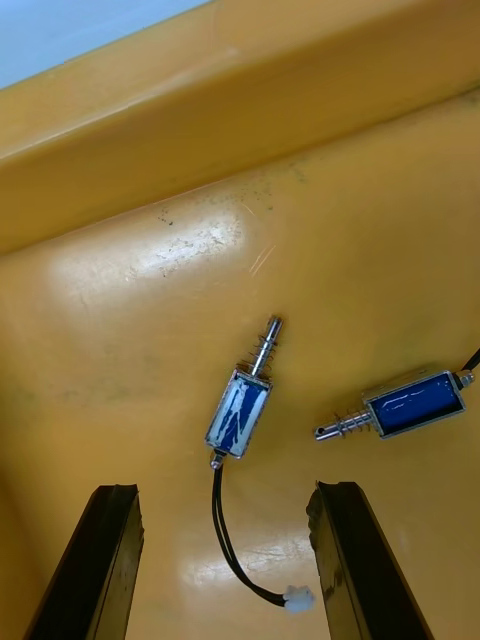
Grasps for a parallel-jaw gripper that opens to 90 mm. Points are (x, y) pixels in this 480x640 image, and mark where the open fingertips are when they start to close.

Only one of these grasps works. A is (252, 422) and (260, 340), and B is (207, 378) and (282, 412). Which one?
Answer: B

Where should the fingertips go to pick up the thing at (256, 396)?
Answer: [[201, 373], [292, 412]]

